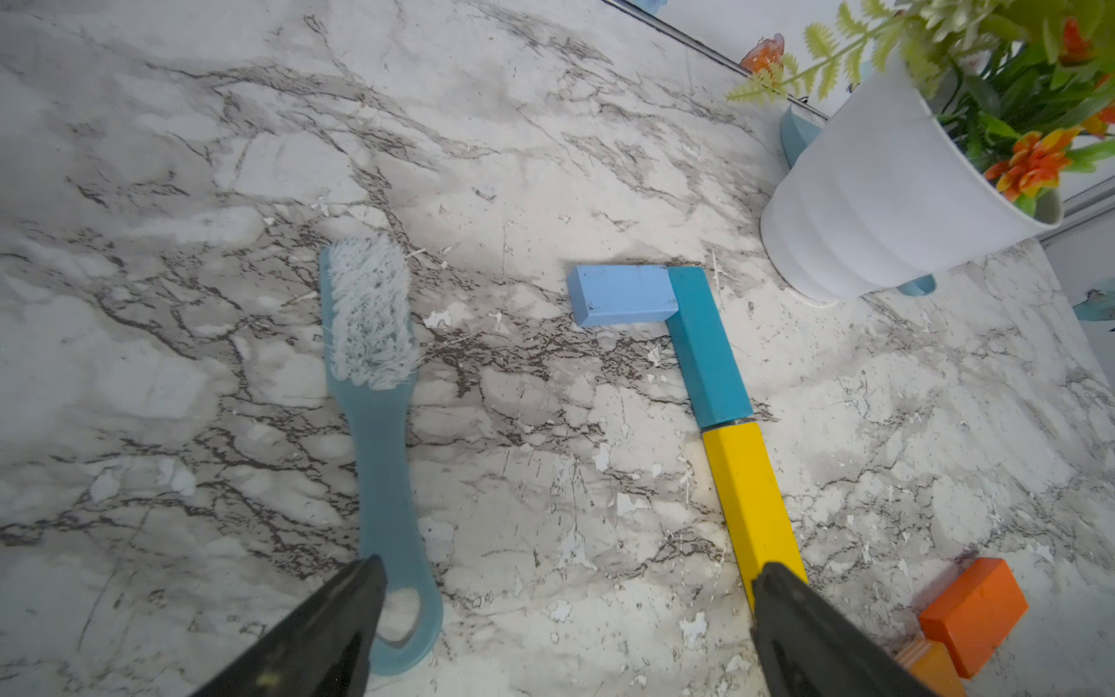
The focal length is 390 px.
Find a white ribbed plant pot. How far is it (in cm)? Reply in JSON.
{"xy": [880, 211], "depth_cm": 22.1}
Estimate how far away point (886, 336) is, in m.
0.32
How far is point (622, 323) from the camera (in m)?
0.23
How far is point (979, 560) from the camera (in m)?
0.26
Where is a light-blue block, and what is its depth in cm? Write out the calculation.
Pixel: (617, 294)
Endpoints: (620, 265), (625, 323)
Size in pixels = √((625 - 620)² + (323 - 265)²) = 58 px
Real size ≈ 3.1 cm
Depth = focal length · real size / size in pixels = 390 · 3.1 / 58 = 20.8 cm
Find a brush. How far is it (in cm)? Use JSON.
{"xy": [373, 356], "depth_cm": 15.9}
